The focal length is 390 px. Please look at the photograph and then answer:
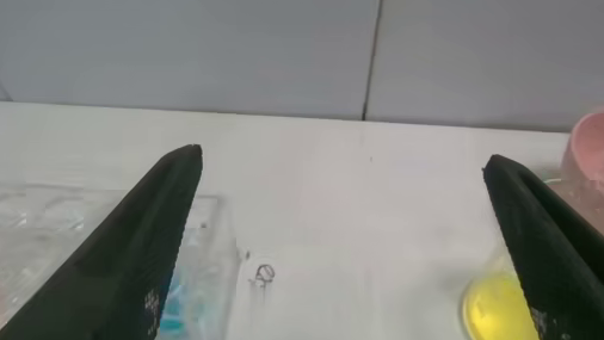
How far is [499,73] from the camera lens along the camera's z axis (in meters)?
0.366

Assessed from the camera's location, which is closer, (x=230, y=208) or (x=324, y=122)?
(x=230, y=208)

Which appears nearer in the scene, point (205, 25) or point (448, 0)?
point (448, 0)

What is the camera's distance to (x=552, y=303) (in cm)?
8.4

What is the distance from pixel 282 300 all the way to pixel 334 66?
0.223 metres

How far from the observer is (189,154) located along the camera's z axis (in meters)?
0.111

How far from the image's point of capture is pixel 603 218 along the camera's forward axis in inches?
10.19

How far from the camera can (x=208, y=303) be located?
0.869ft

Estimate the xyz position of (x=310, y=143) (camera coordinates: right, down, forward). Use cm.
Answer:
(0.9, -2.6, 39.2)

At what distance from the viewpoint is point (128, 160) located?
1.227 feet

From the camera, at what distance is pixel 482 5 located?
32.4 cm

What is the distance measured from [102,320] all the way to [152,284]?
0.062ft

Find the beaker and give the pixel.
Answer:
(517, 317)

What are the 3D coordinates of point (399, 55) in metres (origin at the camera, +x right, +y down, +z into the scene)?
(0.091, -0.107, 0.363)

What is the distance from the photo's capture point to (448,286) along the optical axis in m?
0.283

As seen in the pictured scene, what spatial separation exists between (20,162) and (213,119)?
0.602ft

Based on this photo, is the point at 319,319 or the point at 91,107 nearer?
the point at 319,319

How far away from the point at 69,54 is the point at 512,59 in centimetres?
42.7
